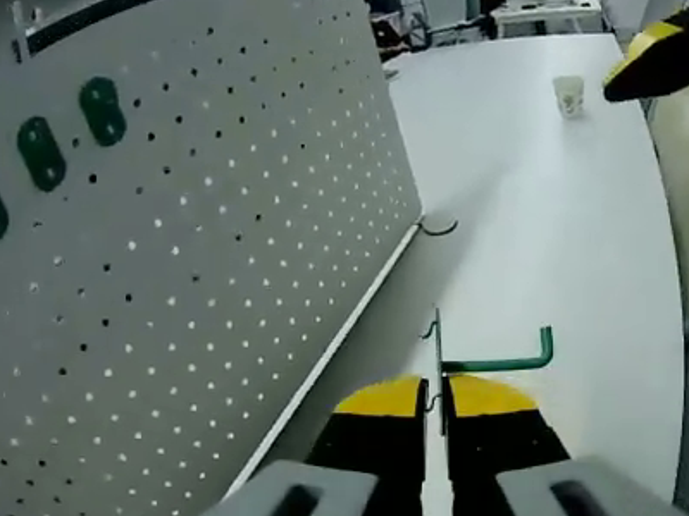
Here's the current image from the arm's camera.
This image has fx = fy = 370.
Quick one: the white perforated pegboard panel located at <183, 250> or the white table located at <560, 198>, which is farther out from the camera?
The more distant is the white table.
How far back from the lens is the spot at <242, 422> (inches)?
Around 12.1 in.
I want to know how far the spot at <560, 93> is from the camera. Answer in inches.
Somewhere near 23.2 in.
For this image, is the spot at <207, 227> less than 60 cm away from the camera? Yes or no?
yes
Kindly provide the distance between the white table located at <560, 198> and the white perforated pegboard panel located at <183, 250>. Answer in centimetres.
~46.8 cm
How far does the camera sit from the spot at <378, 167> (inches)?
I'd say 16.7 in.
